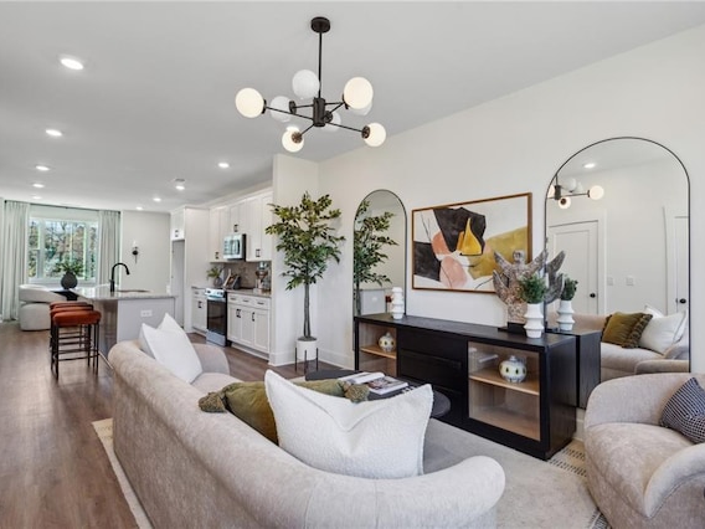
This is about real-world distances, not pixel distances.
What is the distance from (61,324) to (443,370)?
415 cm

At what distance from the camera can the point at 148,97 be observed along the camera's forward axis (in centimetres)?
323

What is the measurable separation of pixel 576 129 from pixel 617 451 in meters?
2.13

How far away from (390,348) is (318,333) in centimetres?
162

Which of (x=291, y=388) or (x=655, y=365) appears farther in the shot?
(x=655, y=365)

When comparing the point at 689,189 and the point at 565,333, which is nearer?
the point at 689,189

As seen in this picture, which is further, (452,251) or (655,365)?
(452,251)

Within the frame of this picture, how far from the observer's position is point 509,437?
2631mm

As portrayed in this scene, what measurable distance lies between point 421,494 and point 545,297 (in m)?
2.34

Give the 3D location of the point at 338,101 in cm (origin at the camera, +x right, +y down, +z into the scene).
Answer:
(-12, -140, 328)

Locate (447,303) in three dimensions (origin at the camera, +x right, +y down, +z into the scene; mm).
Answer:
(889, 366, 3575)

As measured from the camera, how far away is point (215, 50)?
2.54 meters

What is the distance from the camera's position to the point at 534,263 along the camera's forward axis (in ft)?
9.42

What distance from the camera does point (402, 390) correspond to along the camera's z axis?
7.16 feet

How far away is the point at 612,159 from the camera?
2.61 meters

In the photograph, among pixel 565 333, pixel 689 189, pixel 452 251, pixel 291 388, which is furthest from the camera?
pixel 452 251

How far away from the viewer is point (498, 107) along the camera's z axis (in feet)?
10.5

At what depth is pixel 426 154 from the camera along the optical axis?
3792mm

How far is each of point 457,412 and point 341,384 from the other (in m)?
1.70

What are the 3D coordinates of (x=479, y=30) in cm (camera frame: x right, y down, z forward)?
(77, -142, 232)

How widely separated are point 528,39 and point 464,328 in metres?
2.07

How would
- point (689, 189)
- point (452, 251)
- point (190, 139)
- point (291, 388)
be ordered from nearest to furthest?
point (291, 388), point (689, 189), point (452, 251), point (190, 139)

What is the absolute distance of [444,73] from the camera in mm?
2834
